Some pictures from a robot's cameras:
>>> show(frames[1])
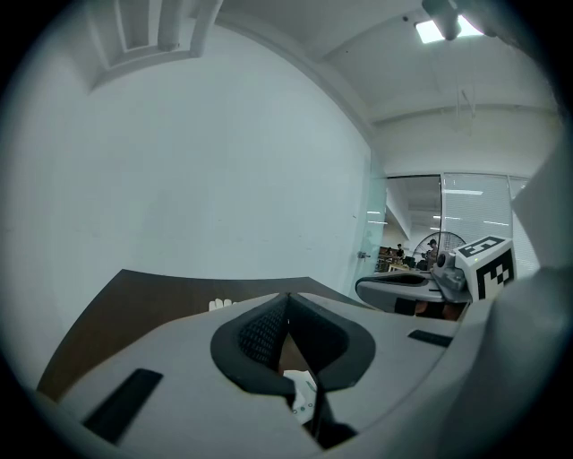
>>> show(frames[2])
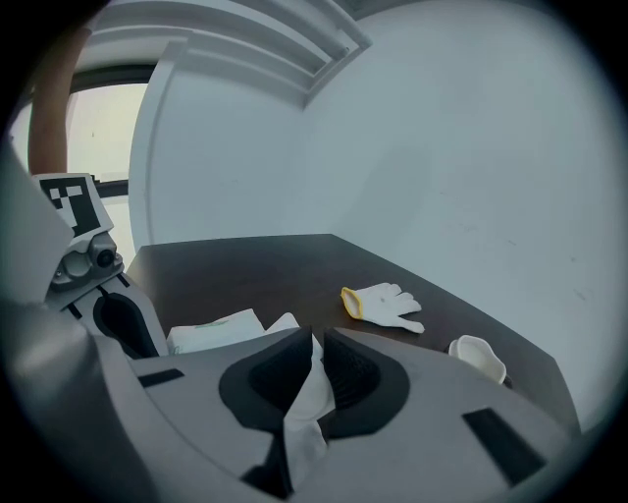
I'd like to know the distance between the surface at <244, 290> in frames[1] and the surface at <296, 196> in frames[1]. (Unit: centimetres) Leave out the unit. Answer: 74.1
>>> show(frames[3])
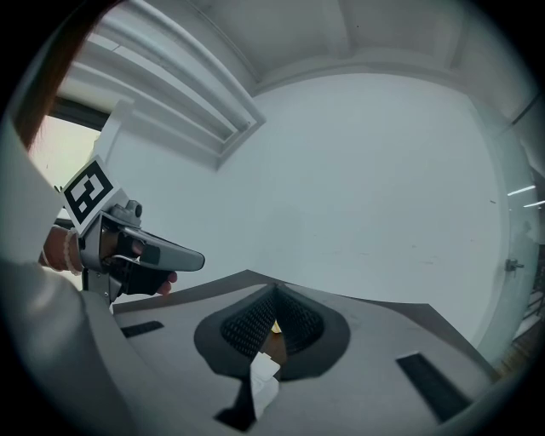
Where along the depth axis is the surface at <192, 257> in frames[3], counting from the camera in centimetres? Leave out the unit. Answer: 13.7
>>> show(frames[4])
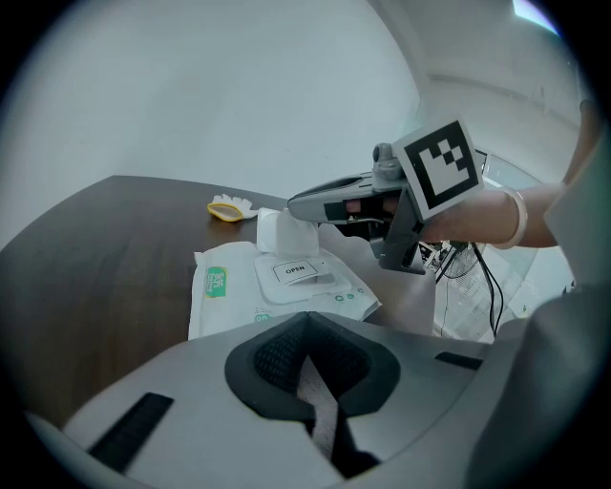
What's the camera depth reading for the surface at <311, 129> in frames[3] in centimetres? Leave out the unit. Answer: 87.7
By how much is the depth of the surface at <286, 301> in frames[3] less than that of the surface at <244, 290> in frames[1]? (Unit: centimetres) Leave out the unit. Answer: 58.6
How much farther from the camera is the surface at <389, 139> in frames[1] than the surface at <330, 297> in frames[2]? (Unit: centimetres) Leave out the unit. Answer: 195.7
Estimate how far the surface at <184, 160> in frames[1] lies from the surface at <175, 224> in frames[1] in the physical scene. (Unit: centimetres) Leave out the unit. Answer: 33.4
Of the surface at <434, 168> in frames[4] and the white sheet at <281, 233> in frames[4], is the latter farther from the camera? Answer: yes
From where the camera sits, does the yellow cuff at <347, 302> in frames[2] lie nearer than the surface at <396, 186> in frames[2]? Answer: yes
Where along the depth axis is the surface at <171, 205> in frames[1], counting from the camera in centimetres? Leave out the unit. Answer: 54.3
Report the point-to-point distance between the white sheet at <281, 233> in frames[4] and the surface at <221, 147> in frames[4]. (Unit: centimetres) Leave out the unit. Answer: 62.1
